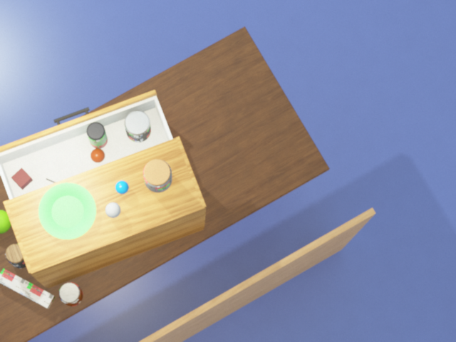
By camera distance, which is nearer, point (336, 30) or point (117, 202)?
point (117, 202)

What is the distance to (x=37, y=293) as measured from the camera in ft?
13.535

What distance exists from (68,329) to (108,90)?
0.894 metres

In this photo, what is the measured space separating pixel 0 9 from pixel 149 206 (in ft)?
5.222

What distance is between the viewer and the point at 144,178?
367.9 centimetres

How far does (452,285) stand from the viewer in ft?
16.106

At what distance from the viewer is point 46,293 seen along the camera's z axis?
4126 millimetres

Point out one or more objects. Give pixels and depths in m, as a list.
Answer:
- box (26, 288): 4.127 m
- ball (97, 155): 3.889 m

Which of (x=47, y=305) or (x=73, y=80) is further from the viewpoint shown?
(x=73, y=80)

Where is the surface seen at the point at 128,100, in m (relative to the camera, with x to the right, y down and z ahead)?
(-0.282, -0.199, 3.827)

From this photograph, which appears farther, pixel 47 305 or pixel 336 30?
pixel 336 30

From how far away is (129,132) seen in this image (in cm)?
383.8

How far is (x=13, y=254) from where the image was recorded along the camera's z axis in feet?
13.263

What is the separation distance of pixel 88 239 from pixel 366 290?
1.478 m

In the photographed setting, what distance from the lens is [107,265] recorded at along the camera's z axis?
417.8 cm

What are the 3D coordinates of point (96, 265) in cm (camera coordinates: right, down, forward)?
(-39.8, 28.6, 407.6)

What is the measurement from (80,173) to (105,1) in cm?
143.8

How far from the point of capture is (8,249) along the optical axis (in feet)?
13.269
